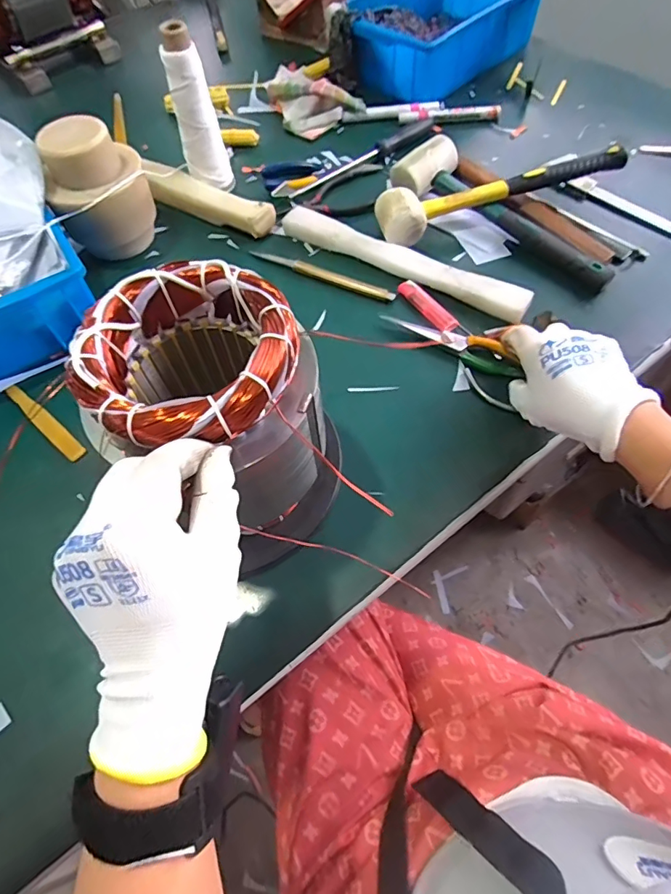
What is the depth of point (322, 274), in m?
0.541
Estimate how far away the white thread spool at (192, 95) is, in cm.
57.4
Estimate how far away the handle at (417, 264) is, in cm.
54.2
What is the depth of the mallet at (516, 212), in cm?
55.5
